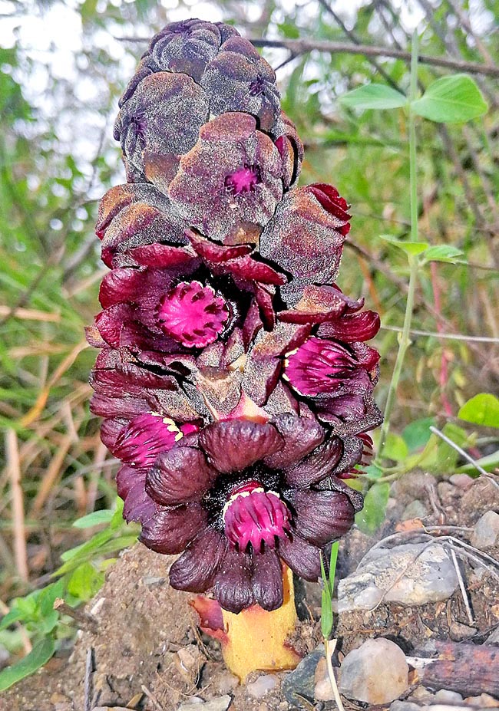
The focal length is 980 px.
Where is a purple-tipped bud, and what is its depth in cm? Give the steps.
Pixel: (229, 180)
Endpoints: (219, 240), (242, 114)
Size in the image = √((242 − 219)² + (240 − 114)²) = 128 px
Physical size ≈ 2.0 cm
Distance = focal length × physical size ÷ size in the image = 980 × 2.0 ÷ 128 = 15.3 cm
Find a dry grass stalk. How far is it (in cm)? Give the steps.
Pixel: (18, 504)
Endpoints: (10, 429), (24, 579)
Size in the image = √((24 − 10)² + (579 − 429)²) = 151 px
Physical size ≈ 4.4 cm
Distance = focal length × physical size ÷ size in the image = 980 × 4.4 ÷ 151 = 28.6 cm
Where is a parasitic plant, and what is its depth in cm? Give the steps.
Pixel: (230, 341)
Endpoints: (193, 19), (262, 668)
Size in the image = √((262 − 193)² + (668 − 19)²) = 653 px
Physical size ≈ 10.6 cm
Distance = focal length × physical size ÷ size in the image = 980 × 10.6 ÷ 653 = 15.9 cm
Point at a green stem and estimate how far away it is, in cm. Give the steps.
Pixel: (412, 258)
Endpoints: (378, 460), (415, 34)
Size in the image = √((415 − 378)² + (460 − 34)²) = 428 px
Physical size ≈ 8.6 cm
Distance = focal length × physical size ÷ size in the image = 980 × 8.6 ÷ 428 = 19.7 cm
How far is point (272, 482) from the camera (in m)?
0.162
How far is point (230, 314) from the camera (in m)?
0.156
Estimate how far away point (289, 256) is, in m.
0.160
